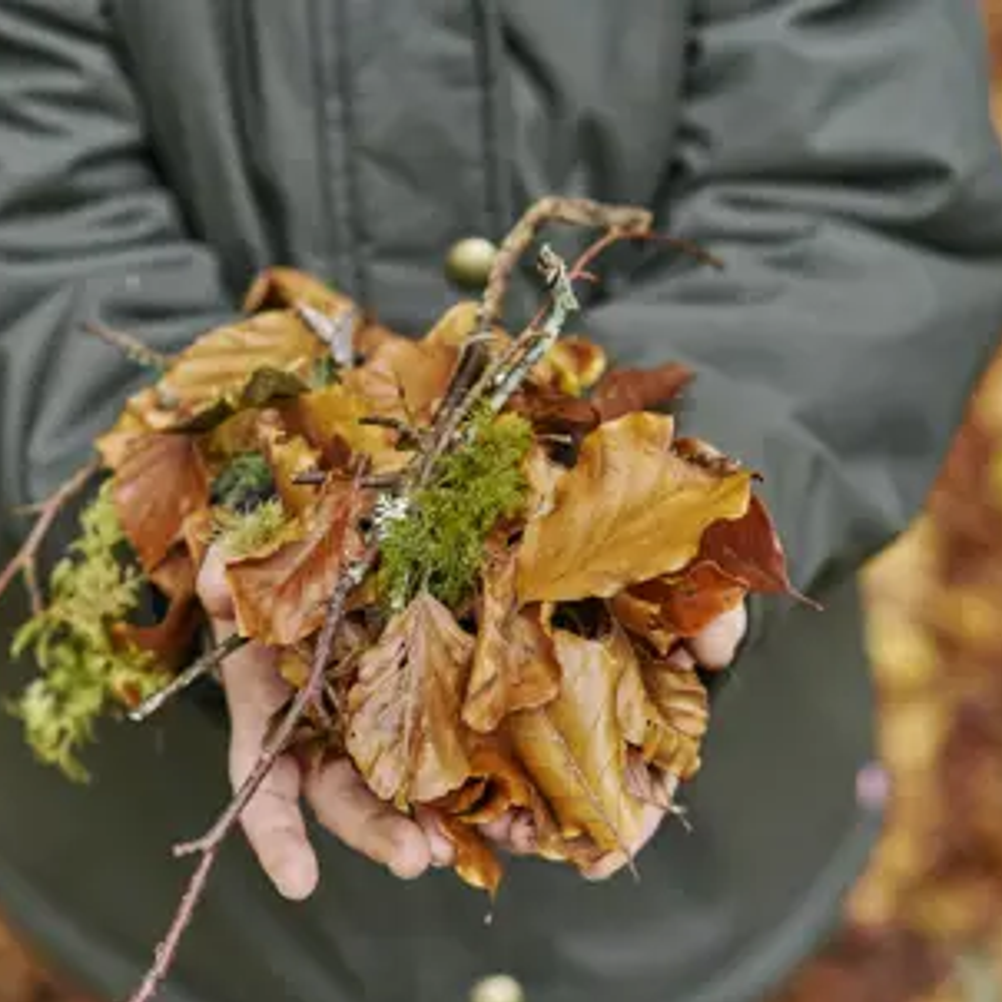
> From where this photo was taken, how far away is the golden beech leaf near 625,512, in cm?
Roughly 71.8 cm.
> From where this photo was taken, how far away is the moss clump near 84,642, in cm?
Roughly 84.9 cm.
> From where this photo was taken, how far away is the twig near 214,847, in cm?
Roughly 70.3 cm.
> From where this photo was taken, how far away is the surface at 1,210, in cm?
Roughly 90.1 cm.
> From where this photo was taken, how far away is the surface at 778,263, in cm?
Roughly 89.2 cm.
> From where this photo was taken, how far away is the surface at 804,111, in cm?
Roughly 88.6 cm.
